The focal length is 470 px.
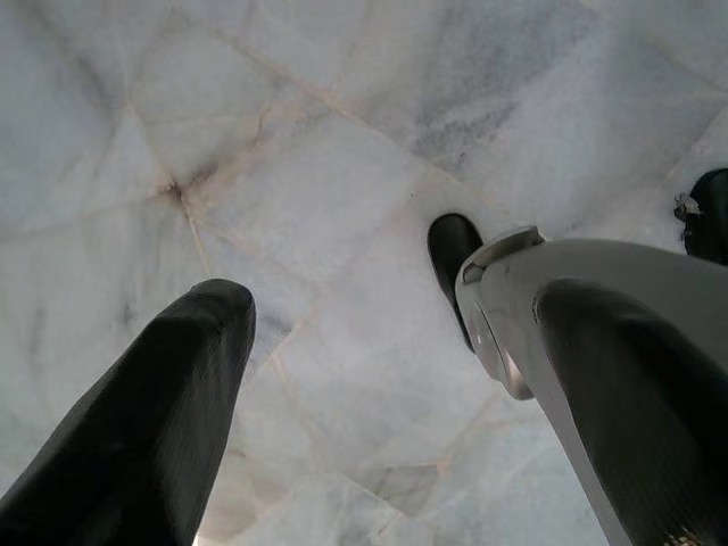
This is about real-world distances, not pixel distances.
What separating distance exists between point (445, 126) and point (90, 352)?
644mm

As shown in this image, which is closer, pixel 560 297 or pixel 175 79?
pixel 560 297

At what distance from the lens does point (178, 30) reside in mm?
611

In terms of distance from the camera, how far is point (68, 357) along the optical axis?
0.74 meters

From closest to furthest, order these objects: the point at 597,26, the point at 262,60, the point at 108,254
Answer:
the point at 597,26 < the point at 262,60 < the point at 108,254

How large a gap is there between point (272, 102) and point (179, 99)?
13.4 centimetres

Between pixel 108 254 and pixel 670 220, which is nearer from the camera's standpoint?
pixel 670 220

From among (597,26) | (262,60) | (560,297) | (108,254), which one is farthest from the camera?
(108,254)

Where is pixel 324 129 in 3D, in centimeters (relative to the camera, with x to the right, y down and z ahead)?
(-5.7, -19.0, 60.8)

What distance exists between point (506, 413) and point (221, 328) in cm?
63.1

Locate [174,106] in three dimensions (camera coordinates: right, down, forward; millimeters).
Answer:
(-266, -230, 631)

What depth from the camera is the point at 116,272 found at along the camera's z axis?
0.70 meters

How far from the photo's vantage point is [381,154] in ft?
1.98

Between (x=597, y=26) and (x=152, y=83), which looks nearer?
(x=597, y=26)

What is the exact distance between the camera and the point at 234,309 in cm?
8.8

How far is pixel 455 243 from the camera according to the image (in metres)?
0.60

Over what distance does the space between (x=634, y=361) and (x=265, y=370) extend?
661 mm

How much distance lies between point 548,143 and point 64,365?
806mm

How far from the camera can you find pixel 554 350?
0.317ft

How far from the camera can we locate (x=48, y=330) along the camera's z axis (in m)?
0.74

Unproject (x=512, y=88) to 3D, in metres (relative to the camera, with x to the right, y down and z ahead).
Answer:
(0.179, -0.229, 0.567)

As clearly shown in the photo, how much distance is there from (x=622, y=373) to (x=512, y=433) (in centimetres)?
63.3

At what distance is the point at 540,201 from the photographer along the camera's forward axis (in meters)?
0.59
